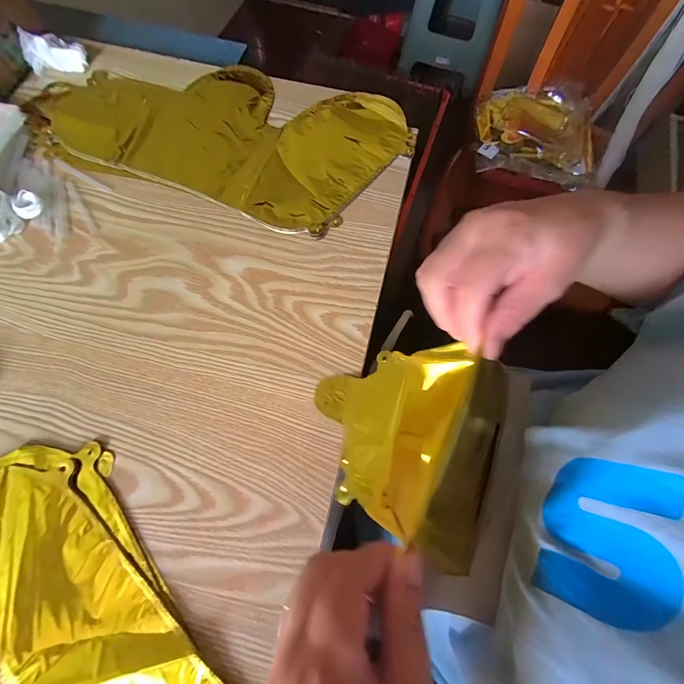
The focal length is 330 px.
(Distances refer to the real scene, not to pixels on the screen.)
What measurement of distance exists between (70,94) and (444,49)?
5.294ft

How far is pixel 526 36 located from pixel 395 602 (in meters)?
1.58

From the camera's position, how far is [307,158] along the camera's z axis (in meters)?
0.39

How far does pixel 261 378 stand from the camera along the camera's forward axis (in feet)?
1.02

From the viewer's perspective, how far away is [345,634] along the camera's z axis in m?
0.13

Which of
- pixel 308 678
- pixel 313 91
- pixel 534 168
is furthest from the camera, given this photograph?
pixel 534 168

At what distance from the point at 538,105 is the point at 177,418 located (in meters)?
0.96

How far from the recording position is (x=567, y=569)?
171 millimetres

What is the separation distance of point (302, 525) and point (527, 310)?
0.23m

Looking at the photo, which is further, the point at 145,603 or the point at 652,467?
the point at 145,603

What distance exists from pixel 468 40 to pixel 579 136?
3.512 ft

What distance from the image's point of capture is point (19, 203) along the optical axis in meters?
0.36

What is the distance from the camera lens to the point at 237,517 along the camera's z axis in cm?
27.6

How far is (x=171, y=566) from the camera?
26.5 centimetres

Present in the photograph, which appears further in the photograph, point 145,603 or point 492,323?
point 145,603

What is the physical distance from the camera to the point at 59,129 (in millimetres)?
401

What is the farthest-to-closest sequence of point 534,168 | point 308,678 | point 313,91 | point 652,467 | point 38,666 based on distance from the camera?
point 534,168 > point 313,91 > point 38,666 > point 652,467 > point 308,678

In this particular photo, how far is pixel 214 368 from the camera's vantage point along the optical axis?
31.5 centimetres

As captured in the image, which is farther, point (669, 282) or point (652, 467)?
point (669, 282)

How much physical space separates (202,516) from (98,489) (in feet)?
0.30

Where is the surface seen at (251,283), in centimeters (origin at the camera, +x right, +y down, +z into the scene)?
(-9.4, -6.1, 34.3)

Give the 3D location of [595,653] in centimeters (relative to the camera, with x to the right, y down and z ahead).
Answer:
(11.0, 13.5, 14.4)

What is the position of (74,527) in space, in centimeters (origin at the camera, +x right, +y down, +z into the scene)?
(-21.1, 14.6, 26.6)
